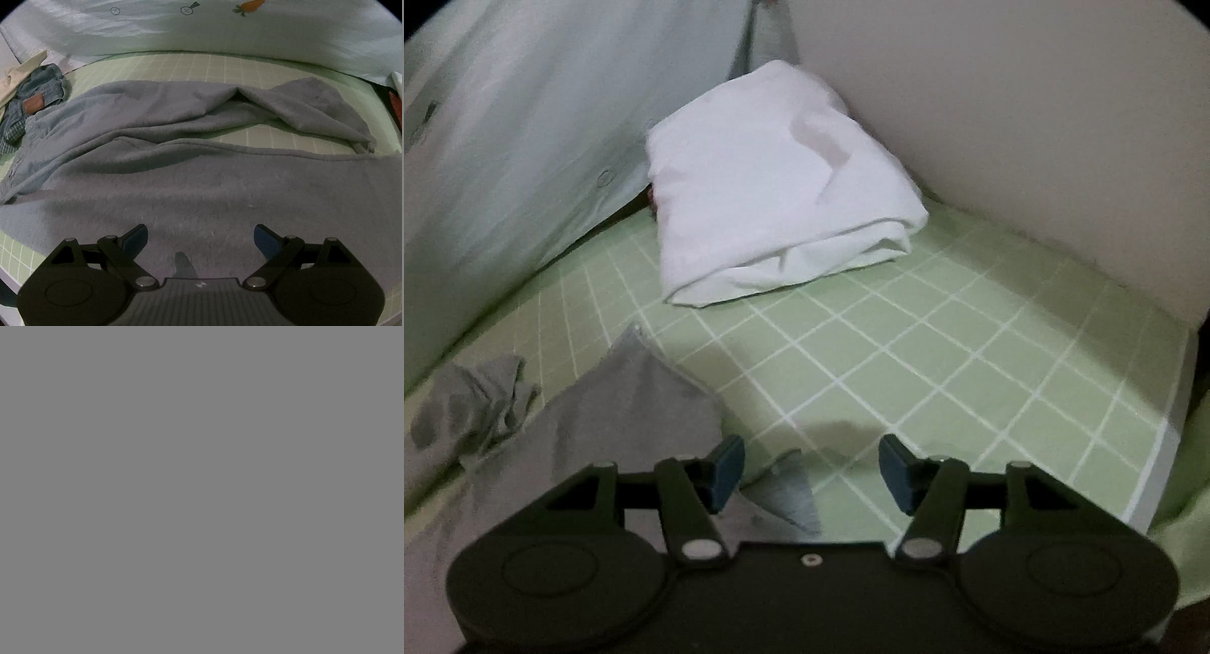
Of the folded cloth @ x=767, y=202 and point x=711, y=66, is the latter farther from the camera?
Yes.
Compute the norm of the vector from the folded cloth @ x=767, y=202 to point x=711, y=66.
29.9 centimeters.
Check: point x=935, y=377 nearer than 10 centimeters to camera?
No.
Is point x=947, y=401 nearer to the point the photo was taken from than point x=559, y=143?
Yes.
What's the as-the-crow-flies distance from point x=935, y=377 to point x=1052, y=223?
20.3 centimeters.
Give me the depth of point x=1052, y=223.
27.5 centimeters.
